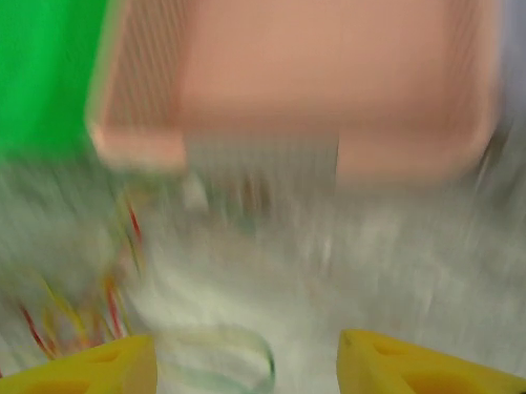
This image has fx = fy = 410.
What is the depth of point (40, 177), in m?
0.354
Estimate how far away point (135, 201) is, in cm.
31.8
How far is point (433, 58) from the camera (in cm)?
26.9
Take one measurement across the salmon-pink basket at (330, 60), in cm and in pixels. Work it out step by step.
Physical size ≈ 21.5 cm
Opposite edges: (98, 62), (498, 62)
Size in the image = 498 - 98 = 400 px
